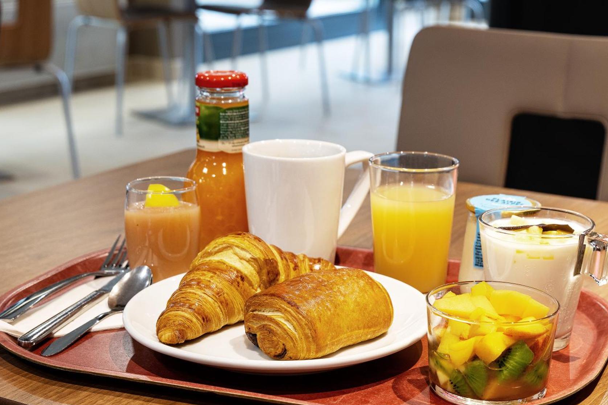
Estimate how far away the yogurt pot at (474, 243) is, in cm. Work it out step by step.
Edge pixels: (484, 195), (484, 280)
Real span parallel to the image plane ≈ 7.3 cm
Span in the image = 280 - 195 = 85 px
Focal length ≈ 790 px
Depth = focal length · real span / span in the image = 790 · 7.3 / 85 = 67.8 cm
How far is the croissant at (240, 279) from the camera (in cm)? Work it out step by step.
Edge pixels: (157, 338), (302, 254)
Real span parallel to the image plane ≈ 12.5 cm
Span in the image = √((302 - 157)² + (338 - 254)²) = 168 px
Depth = focal length · real span / span in the image = 790 · 12.5 / 168 = 58.8 cm
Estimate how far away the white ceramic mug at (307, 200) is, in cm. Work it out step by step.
Edge pixels: (244, 186), (370, 186)
Real span parallel to the image plane ≈ 11.4 cm
Span in the image = 370 - 244 = 126 px
Depth = focal length · real span / span in the image = 790 · 11.4 / 126 = 71.5 cm
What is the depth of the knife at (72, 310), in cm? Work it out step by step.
Edge pixels: (17, 342), (127, 272)
Real span parallel to the image plane ≈ 10.1 cm
Span in the image = √((127 - 17)² + (342 - 272)²) = 130 px
Depth = focal length · real span / span in the image = 790 · 10.1 / 130 = 61.4 cm
